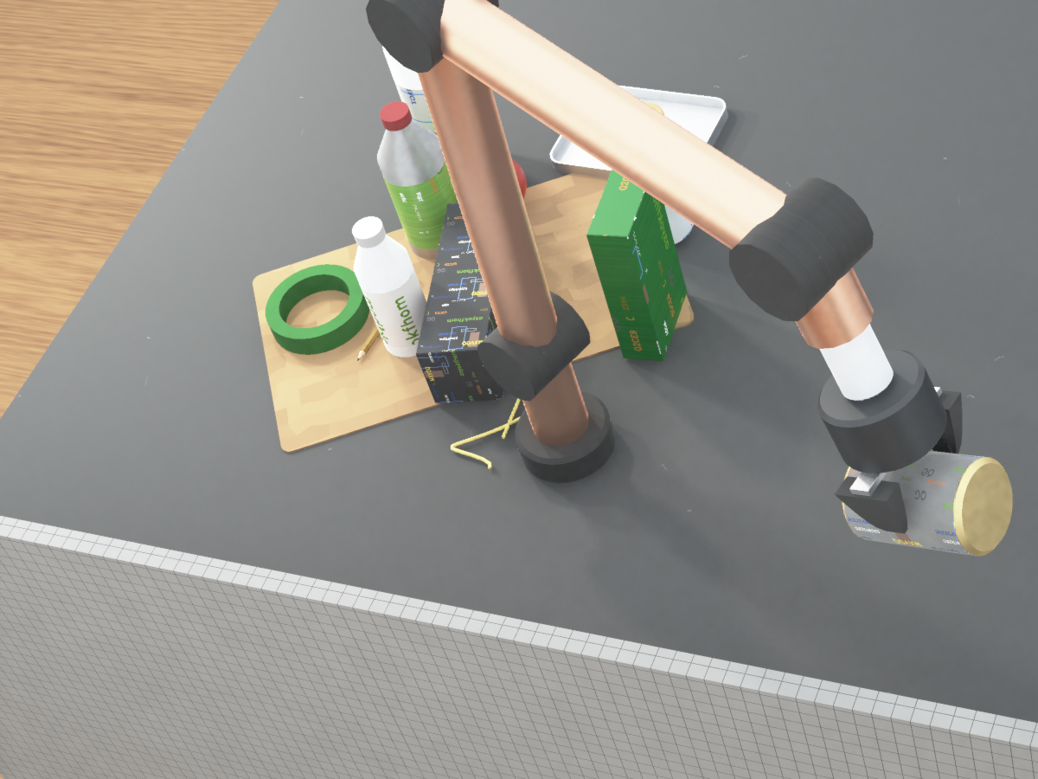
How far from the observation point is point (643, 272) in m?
2.082

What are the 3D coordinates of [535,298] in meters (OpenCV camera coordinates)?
(0.015, -0.079, 1.935)

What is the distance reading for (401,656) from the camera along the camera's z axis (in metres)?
1.859

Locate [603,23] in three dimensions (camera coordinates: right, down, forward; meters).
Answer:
(0.096, -0.416, 2.532)

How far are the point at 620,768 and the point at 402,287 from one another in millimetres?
562

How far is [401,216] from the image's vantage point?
2.304 m

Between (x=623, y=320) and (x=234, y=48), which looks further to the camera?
(x=234, y=48)

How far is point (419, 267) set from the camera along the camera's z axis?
7.646 feet

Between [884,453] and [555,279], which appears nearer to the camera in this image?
[884,453]

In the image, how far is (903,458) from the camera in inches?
63.70

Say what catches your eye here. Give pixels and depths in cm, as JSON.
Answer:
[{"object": "can", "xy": [946, 505], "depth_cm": 163.5}, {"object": "bottle", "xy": [415, 177], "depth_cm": 224.9}]

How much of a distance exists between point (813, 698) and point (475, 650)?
0.956 ft

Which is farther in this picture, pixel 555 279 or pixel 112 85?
pixel 112 85

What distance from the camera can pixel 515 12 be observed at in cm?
258.4

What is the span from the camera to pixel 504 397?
218.1 cm

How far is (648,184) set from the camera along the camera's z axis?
160.2cm

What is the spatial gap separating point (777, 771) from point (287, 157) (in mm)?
1043

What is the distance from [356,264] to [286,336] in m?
0.142
